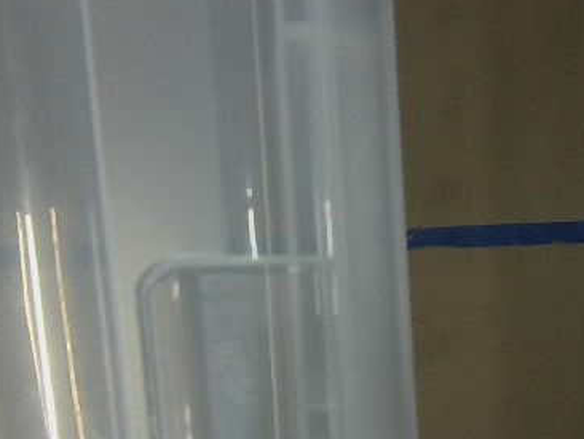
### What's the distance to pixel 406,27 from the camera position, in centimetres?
The camera is separated from pixel 406,27 by 31.8 cm.

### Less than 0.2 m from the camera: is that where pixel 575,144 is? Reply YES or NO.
NO

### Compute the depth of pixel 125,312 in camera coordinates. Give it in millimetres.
The estimated depth of pixel 125,312 from the camera is 346 mm.

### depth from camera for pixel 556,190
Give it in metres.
The camera sees pixel 556,190 at a depth of 0.318 m.

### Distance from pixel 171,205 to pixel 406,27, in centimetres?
In the real scene, pixel 406,27 and pixel 171,205 are separated by 12.9 cm, point to point.

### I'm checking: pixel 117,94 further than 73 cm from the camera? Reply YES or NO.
NO

